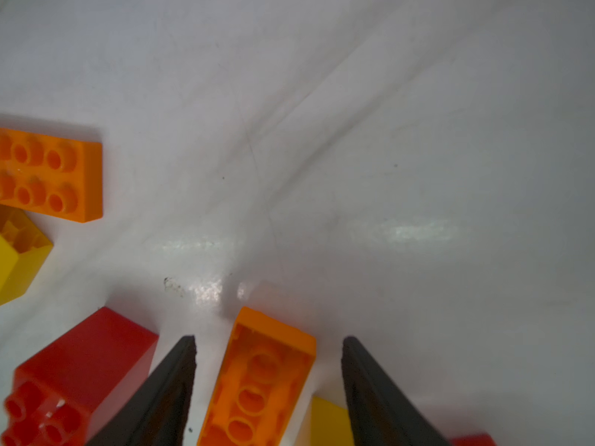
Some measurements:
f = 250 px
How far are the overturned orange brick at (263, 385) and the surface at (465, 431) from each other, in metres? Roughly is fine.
Around 0.08 metres.
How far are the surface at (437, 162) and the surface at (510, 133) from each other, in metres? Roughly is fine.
Around 0.02 metres.
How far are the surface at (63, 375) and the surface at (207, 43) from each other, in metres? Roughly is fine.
Around 0.12 metres.
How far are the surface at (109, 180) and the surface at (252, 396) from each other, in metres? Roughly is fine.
Around 0.10 metres.
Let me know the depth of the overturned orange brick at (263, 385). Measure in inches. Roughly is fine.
Around 4 inches.
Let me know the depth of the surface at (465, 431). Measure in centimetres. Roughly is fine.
Around 11 centimetres.
